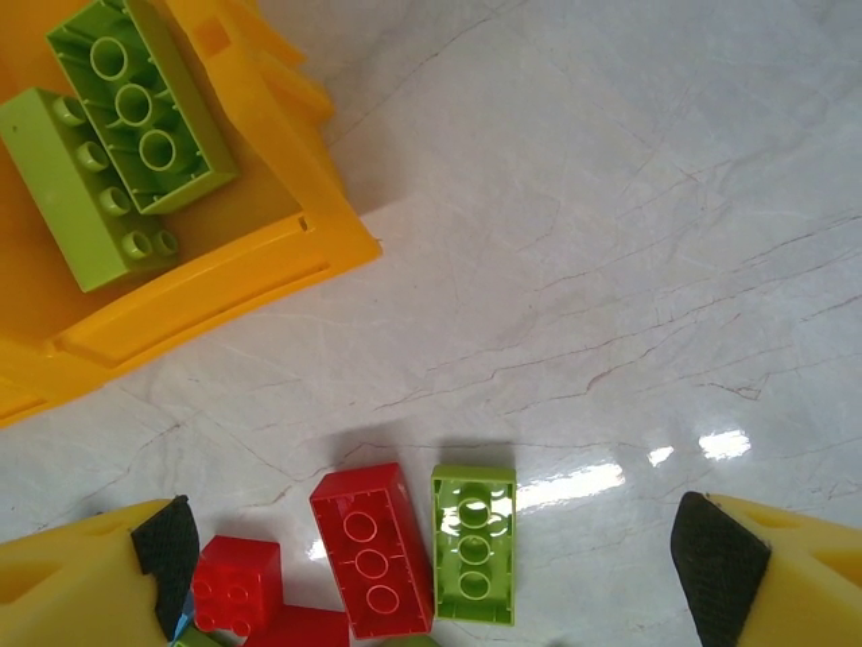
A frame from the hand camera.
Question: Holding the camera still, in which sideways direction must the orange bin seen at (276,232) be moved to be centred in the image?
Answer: right

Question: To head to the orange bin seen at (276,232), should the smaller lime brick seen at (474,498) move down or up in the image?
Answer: up

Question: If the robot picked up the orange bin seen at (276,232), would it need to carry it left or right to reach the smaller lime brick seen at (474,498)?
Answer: right

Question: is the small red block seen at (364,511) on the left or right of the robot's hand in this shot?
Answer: left

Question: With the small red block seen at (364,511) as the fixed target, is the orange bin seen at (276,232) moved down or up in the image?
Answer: down

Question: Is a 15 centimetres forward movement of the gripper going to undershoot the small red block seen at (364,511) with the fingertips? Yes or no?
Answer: no

